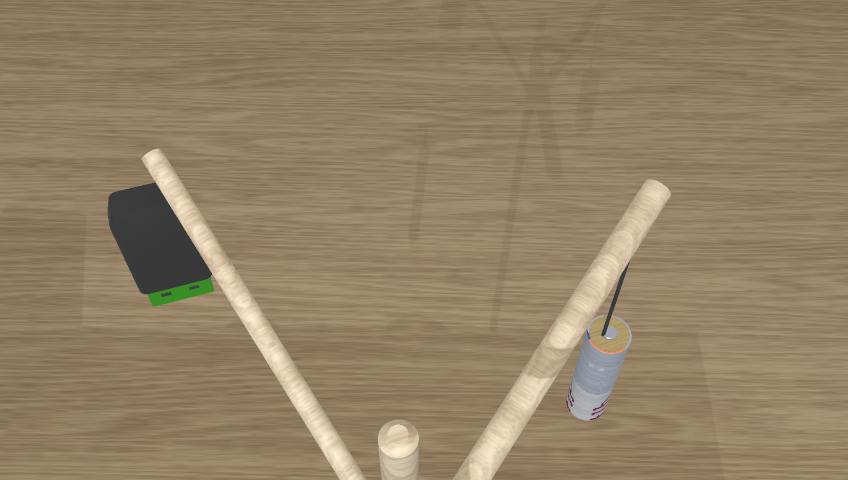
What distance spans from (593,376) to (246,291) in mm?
186

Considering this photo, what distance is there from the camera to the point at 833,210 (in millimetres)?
1593

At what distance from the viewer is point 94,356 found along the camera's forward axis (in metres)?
1.422

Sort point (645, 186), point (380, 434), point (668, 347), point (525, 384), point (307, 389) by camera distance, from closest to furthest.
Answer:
point (380, 434) < point (307, 389) < point (525, 384) < point (645, 186) < point (668, 347)

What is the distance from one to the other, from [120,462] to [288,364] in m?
1.185

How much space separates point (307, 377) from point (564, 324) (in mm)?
1156

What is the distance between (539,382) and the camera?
10.92 inches

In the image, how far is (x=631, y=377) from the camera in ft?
4.607

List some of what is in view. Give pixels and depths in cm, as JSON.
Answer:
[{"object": "plug", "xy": [156, 246], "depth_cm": 27.1}]

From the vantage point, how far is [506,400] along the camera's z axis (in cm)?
27.8

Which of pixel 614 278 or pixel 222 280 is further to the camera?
pixel 614 278

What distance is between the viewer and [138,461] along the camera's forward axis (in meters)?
1.323

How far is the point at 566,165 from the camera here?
64.96 inches

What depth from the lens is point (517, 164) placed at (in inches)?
65.00

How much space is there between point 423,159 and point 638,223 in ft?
4.503

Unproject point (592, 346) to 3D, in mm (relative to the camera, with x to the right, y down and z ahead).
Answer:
(68, 43, 368)

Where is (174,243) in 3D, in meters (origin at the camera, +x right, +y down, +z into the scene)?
(-0.075, 0.001, 0.273)

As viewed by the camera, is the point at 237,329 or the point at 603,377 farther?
the point at 237,329
